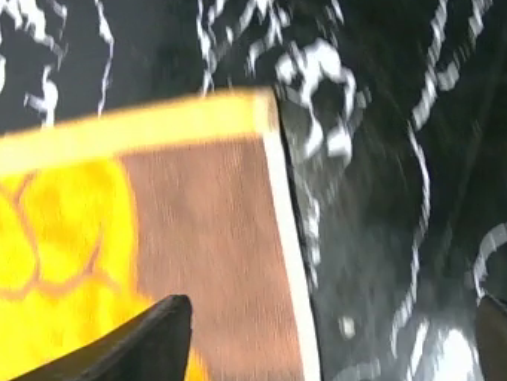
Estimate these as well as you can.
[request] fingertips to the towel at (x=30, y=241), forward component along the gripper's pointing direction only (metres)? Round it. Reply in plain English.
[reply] Measured along the approach axis, the fingertips are short of the towel at (x=30, y=241) by 0.08 metres.
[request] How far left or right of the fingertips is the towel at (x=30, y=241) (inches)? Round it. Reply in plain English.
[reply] Seen from the wrist camera, the towel at (x=30, y=241) is offset from the fingertips by 5 inches left.
